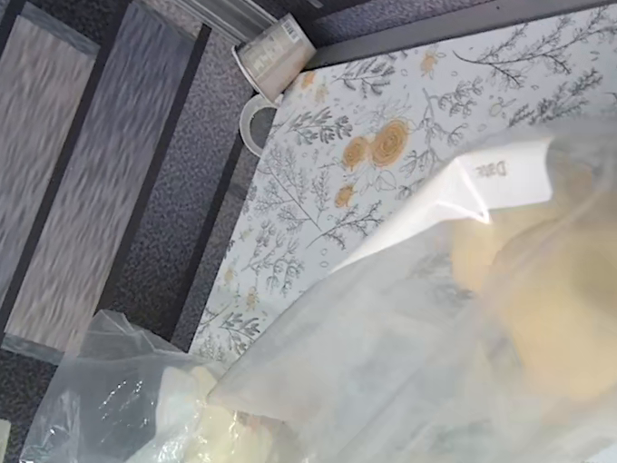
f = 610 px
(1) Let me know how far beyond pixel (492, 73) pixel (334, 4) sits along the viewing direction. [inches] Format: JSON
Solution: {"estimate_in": 6.4}
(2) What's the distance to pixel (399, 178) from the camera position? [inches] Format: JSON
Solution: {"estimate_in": 19.3}
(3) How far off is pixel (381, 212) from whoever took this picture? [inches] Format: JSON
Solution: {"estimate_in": 19.3}
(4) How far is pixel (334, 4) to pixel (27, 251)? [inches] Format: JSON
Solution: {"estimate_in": 14.9}
